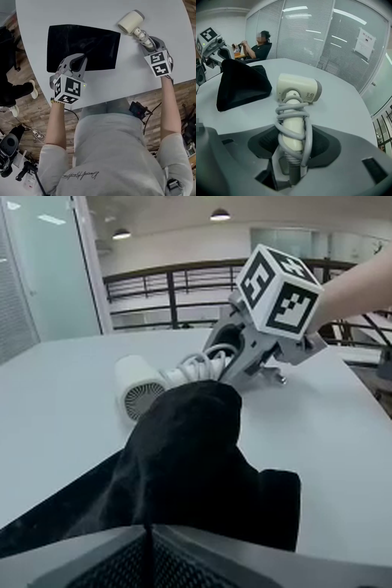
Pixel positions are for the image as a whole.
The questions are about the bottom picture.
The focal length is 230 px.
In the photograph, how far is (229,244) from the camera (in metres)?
4.34

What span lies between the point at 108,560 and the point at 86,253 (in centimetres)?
237.1

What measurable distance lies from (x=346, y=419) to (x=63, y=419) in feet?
1.36

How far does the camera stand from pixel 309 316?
0.26m

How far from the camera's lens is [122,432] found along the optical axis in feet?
0.92

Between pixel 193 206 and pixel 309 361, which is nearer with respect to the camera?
pixel 309 361

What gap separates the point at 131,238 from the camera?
13.418 feet

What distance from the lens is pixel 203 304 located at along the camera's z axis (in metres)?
2.82

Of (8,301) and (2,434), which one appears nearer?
(2,434)

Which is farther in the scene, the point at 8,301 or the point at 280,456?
the point at 8,301

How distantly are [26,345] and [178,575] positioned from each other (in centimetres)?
157.1

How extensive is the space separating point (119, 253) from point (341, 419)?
16.867 ft

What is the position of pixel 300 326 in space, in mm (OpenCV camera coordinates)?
(125, -78, 262)

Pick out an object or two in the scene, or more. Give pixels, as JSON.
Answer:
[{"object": "peak", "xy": [190, 435]}]

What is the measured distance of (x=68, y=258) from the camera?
161.0 centimetres

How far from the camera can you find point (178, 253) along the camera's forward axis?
428.8cm

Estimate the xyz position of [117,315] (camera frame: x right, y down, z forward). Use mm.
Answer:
(-1021, -1059, 2873)

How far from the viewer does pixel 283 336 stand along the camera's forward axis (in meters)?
0.27
